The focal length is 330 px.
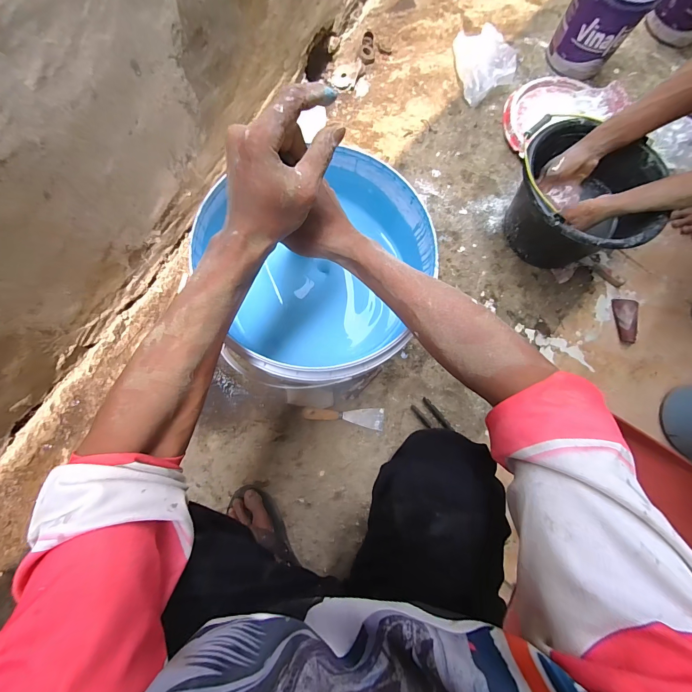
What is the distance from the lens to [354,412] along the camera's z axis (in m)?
0.718

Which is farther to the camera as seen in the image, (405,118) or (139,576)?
(405,118)

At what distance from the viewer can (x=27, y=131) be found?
16.58 inches

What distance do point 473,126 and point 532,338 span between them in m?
0.596

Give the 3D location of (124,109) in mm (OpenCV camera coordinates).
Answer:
(-346, -368, 514)

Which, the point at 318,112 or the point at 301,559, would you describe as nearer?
the point at 301,559

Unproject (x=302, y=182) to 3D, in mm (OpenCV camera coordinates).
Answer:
(-35, -134, 270)

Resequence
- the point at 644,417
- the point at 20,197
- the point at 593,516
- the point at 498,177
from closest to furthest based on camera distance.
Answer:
the point at 593,516
the point at 20,197
the point at 644,417
the point at 498,177

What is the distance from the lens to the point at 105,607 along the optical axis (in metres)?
0.208

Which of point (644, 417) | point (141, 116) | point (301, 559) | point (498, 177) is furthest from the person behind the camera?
point (498, 177)

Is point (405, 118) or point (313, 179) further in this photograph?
point (405, 118)

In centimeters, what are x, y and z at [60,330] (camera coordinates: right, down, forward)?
(-53.0, -2.9, 61.4)

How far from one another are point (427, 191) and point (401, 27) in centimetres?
54.0

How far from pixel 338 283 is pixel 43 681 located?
478mm

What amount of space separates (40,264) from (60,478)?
439 mm

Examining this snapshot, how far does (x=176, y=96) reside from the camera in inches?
23.05

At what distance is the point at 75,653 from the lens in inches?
7.49

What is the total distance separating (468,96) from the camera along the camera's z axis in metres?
0.907

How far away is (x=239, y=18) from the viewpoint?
0.611 meters

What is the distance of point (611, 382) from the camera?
781mm

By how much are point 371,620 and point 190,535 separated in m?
0.168

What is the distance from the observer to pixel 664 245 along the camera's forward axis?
86.6 centimetres

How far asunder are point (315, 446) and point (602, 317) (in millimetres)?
751
